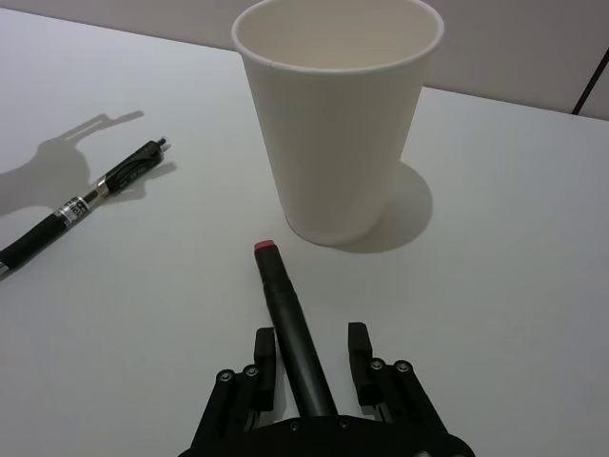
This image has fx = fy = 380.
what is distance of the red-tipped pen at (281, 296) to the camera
approx. 0.189 m

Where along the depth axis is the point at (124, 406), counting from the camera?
approx. 0.172 m

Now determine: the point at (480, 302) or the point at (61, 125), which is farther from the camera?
the point at (61, 125)

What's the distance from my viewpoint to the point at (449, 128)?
approx. 0.293 m

